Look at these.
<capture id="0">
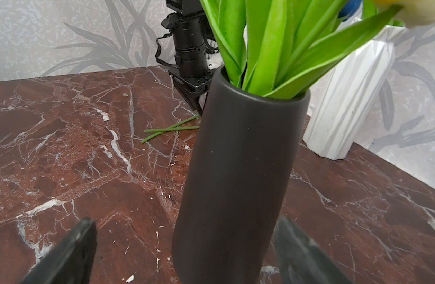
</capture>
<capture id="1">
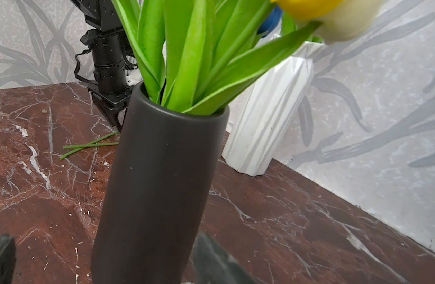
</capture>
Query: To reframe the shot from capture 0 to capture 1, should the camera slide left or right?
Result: right
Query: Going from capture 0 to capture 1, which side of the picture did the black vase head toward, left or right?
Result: left
